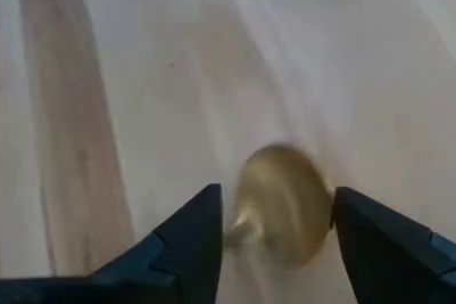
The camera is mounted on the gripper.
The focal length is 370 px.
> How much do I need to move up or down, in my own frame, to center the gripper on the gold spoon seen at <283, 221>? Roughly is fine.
Down 8 mm.
